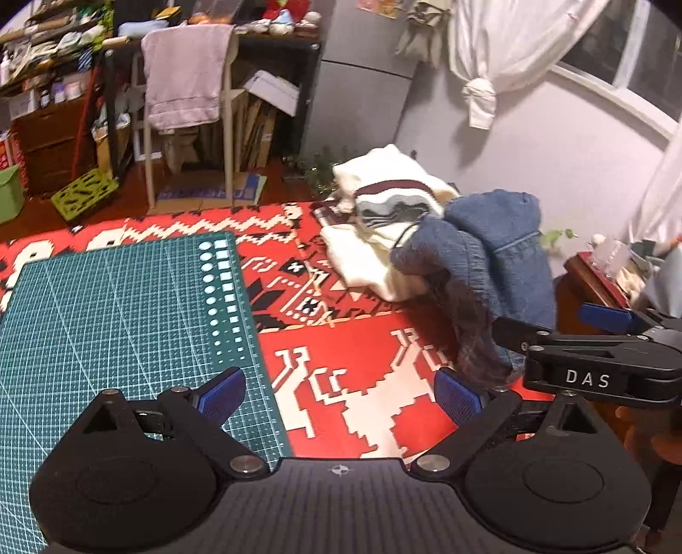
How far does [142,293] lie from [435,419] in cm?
30.1

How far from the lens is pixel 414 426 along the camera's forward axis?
242mm

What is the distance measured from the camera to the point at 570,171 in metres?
0.826

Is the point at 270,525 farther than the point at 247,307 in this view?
No

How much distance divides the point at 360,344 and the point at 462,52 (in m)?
1.378

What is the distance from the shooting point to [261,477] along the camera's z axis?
0.190 feet

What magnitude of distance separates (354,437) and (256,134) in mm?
1549

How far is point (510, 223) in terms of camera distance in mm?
246

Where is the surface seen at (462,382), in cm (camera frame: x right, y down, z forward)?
(5.0, 3.5, 12.2)

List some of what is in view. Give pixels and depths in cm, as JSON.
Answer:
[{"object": "red rug", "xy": [362, 354], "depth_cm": 28.4}]

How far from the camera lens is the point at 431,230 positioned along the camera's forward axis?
10.09 inches

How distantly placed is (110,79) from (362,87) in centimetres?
118.5

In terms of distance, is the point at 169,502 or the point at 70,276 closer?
the point at 169,502

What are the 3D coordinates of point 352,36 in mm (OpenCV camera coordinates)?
(49, -1164, 1059)

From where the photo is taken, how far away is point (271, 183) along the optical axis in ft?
4.724

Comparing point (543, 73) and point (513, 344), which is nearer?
point (513, 344)

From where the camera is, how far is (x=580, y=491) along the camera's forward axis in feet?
0.134

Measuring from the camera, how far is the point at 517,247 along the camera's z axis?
0.754 ft
